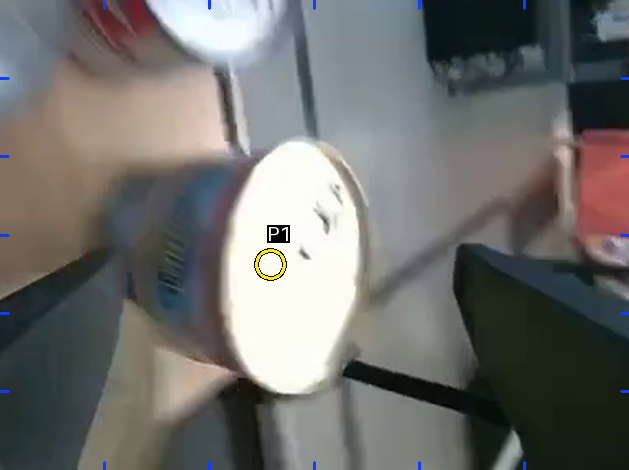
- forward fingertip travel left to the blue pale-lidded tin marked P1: 5.1 cm
